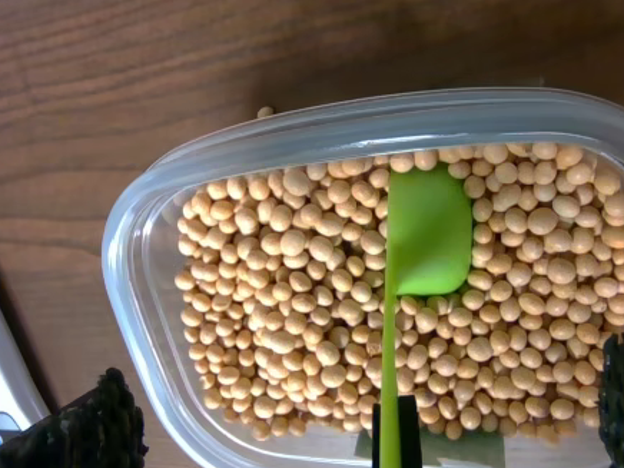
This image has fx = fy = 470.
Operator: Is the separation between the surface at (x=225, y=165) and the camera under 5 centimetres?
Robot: no
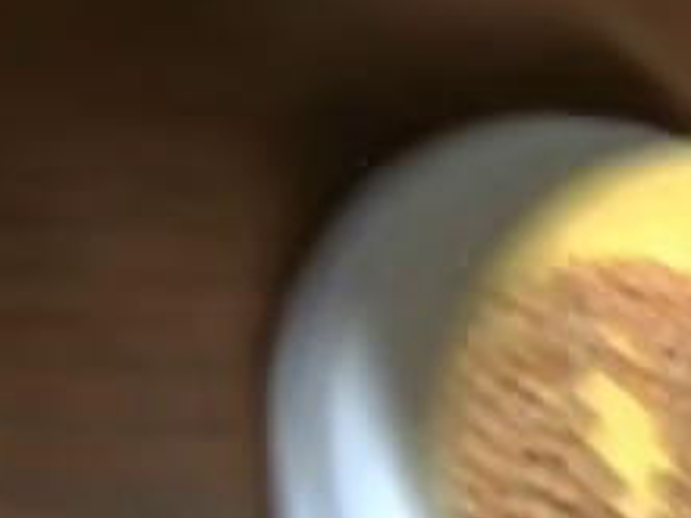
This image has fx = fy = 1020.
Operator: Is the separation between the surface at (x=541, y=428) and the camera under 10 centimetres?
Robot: no
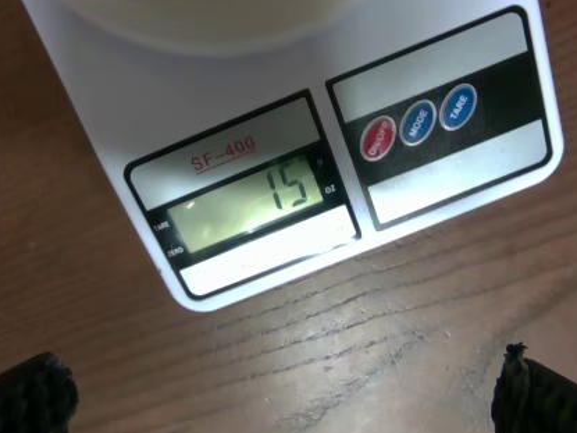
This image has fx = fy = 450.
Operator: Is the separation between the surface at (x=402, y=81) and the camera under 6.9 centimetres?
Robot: no
